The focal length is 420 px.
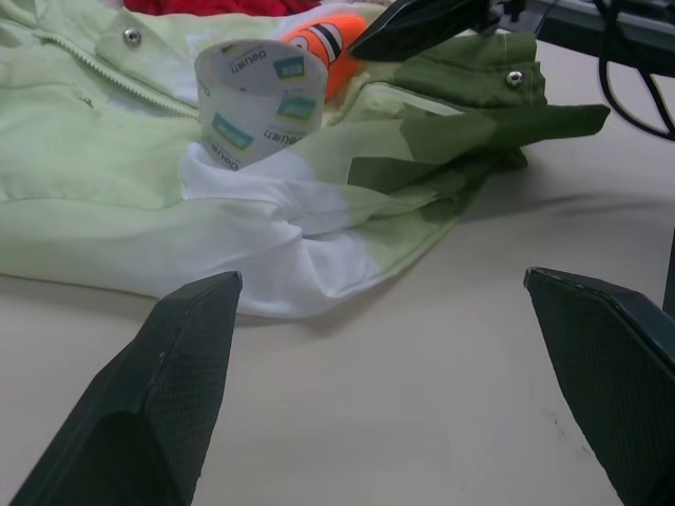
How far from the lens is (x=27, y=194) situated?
18.4 centimetres

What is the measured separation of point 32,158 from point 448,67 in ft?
0.998

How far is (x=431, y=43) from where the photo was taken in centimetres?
22.8

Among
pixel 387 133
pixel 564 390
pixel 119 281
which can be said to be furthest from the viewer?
pixel 387 133

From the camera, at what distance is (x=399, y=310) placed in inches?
8.06

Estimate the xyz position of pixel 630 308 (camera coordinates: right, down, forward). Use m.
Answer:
(0.049, 0.009, 0.069)

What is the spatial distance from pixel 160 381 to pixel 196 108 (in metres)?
0.289

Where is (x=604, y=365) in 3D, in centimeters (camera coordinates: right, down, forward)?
(4.7, 2.0, 7.3)

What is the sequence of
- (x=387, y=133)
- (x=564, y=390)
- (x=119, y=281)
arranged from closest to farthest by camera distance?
1. (x=564, y=390)
2. (x=119, y=281)
3. (x=387, y=133)

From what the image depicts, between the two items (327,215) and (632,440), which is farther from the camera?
(327,215)

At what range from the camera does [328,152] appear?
239mm

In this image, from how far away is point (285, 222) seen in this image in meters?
0.191

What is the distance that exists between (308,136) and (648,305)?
20.6 centimetres

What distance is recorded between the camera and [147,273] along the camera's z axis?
182mm

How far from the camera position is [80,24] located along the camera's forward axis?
12.44 inches

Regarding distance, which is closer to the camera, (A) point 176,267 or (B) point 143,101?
(A) point 176,267

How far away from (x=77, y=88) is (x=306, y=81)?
0.547 ft

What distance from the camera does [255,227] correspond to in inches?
7.28

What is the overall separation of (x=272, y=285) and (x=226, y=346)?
101mm

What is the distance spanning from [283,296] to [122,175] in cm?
10.1

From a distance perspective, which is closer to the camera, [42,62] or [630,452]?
[630,452]

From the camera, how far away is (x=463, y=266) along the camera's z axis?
23.2 centimetres

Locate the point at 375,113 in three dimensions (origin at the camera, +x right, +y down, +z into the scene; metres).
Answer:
(0.027, -0.101, 0.298)
